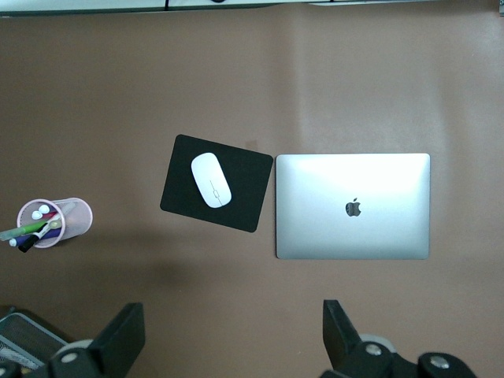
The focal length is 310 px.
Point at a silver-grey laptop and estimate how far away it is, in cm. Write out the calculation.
Location: (356, 205)
Edge pixels: (276, 206), (428, 206)
Apparent size = 428 - 276 = 152 px
Real size ≈ 30.0 cm
Distance = focal length × real size / apparent size = 310 × 30.0 / 152 = 61.2 cm
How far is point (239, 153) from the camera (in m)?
0.623
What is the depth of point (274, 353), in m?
0.635
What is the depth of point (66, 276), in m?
0.656
